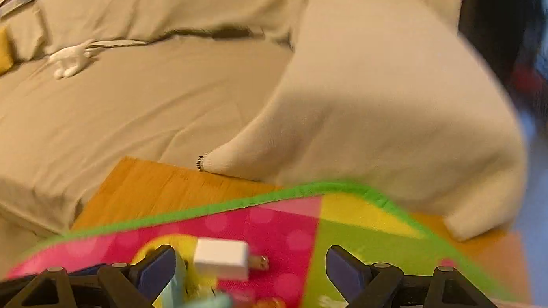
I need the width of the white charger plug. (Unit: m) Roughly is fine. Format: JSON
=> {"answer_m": 0.03}
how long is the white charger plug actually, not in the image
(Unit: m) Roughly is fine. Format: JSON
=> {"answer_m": 0.06}
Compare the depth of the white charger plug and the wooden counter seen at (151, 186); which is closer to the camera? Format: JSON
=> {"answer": "white charger plug"}
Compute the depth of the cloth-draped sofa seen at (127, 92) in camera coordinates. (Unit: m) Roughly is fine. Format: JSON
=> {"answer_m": 0.60}
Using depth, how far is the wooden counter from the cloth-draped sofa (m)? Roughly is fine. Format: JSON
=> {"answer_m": 0.38}
